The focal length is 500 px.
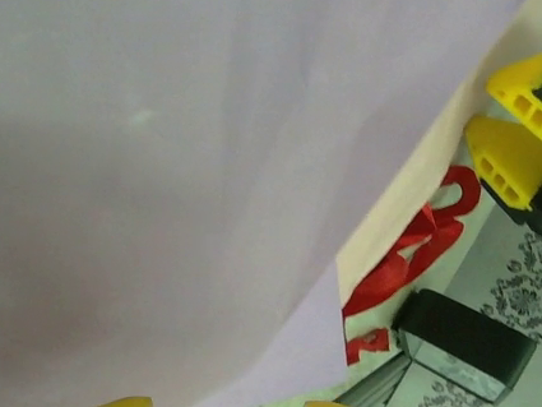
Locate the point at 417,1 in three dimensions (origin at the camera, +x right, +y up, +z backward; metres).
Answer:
(0.056, 0.077, -0.205)

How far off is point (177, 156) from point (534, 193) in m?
0.246

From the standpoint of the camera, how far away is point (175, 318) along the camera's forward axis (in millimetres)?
176

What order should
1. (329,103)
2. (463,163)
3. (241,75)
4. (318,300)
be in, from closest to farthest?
(241,75), (329,103), (318,300), (463,163)

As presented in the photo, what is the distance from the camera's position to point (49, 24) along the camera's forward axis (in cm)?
9.4

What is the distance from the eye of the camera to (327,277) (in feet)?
0.872

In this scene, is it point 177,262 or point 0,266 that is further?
point 177,262

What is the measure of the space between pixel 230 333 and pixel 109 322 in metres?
0.075

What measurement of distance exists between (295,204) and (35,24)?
13.0 cm

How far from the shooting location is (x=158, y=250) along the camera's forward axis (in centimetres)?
15.2

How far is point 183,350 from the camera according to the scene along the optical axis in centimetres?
18.9

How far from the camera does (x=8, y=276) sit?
0.365 ft

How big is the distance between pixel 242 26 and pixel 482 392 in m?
0.451

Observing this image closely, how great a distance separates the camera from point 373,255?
0.985 ft

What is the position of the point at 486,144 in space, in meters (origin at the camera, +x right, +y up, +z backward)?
(0.133, 0.036, -0.326)

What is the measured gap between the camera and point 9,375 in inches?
4.92

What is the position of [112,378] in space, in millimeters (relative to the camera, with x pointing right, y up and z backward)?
(-53, -59, -162)

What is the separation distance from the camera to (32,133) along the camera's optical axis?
3.97 inches

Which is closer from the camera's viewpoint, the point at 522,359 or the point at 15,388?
the point at 15,388

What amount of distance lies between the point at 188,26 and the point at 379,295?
24.3 cm

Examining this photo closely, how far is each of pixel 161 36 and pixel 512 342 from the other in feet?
1.260

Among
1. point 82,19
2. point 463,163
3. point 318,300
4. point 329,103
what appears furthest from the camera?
point 463,163
